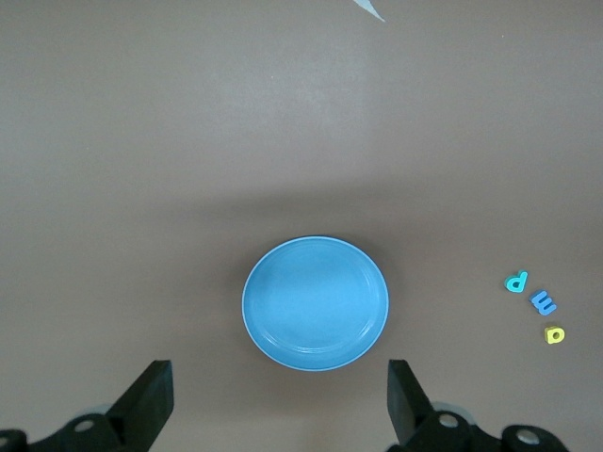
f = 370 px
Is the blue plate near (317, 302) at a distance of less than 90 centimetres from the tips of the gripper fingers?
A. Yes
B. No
A
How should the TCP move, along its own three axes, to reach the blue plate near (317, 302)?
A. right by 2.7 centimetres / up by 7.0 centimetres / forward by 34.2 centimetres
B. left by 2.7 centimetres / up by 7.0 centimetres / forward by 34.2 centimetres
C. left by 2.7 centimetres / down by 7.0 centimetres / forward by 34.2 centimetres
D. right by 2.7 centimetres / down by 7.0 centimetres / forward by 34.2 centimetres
D
